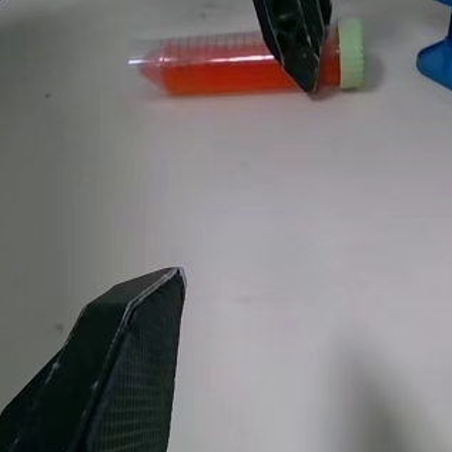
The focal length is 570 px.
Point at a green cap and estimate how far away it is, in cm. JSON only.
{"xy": [348, 27], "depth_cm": 27.2}
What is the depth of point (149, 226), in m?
0.229
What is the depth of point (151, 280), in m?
0.090
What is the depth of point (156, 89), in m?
0.295
